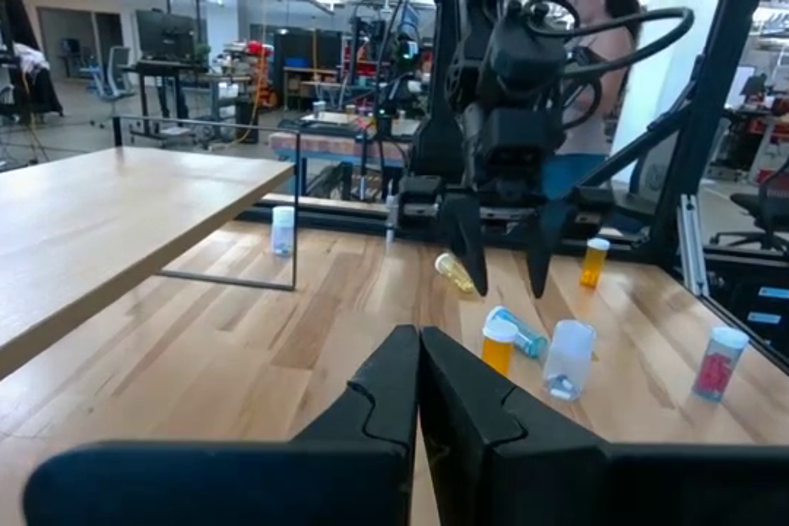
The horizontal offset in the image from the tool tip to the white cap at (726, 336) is 279 mm to the right.
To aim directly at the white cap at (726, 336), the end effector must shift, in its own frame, down.
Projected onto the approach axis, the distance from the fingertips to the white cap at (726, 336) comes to 255 mm.
